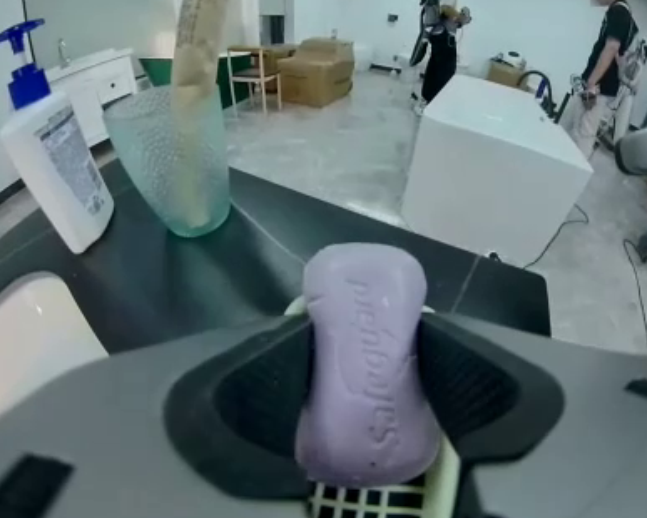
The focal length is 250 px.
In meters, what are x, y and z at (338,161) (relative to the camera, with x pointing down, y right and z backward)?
(-0.639, 0.090, -1.562)

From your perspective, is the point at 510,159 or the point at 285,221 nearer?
the point at 285,221

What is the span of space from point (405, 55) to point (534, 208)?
351.9 cm

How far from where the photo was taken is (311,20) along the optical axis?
9.162 ft

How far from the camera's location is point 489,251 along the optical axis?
1.05 metres

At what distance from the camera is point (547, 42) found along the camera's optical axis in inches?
72.15

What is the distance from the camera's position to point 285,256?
17.3 cm

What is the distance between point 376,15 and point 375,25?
0.578 ft

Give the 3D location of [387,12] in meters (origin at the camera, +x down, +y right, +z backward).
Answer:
(-3.939, 0.924, -2.726)

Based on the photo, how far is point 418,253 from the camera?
17.1 centimetres

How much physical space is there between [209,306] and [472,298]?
0.529ft

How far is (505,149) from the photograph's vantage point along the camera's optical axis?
0.71 meters

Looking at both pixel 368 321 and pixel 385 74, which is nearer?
pixel 368 321

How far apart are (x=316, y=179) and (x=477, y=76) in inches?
141.37

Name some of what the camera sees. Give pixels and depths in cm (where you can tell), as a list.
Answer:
- white pump bottle (52, 161)
- green cup (174, 167): 14.4 cm

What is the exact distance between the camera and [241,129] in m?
1.86

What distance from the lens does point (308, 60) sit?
196.4 centimetres

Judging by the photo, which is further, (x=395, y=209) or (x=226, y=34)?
(x=226, y=34)
